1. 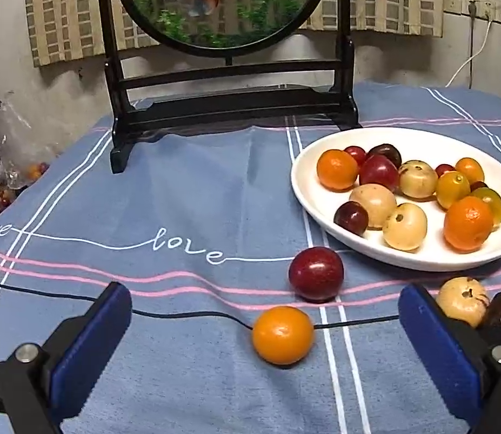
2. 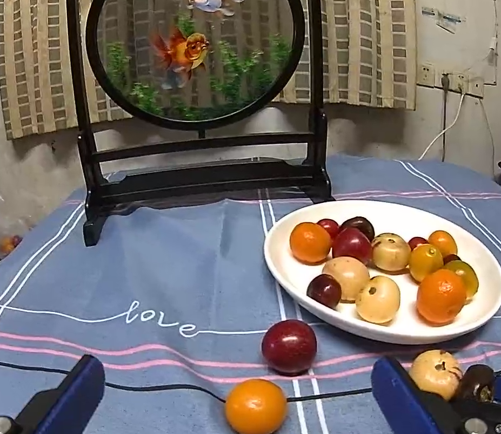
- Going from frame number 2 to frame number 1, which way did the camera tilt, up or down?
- down
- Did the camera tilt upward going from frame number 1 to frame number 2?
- yes
